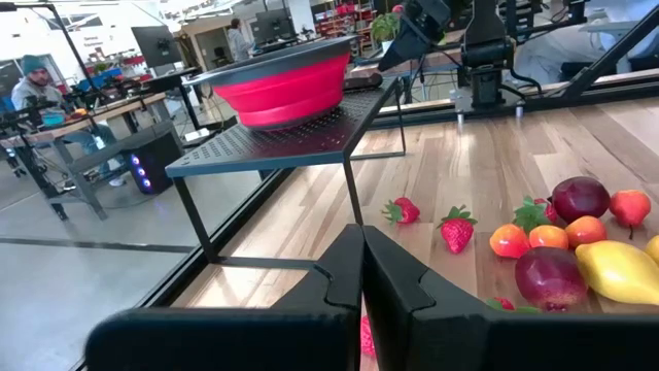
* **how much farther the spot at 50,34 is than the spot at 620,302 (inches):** 127.8
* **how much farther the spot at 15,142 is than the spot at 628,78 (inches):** 93.9
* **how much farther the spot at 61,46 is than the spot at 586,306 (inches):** 129.4
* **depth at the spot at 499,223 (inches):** 15.2
